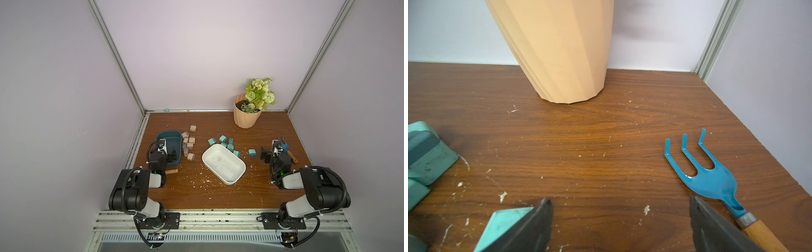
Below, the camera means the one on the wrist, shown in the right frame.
Fingertips to the ribbed peach flowerpot at (x=561, y=55): how far? -> around 20.7 centimeters
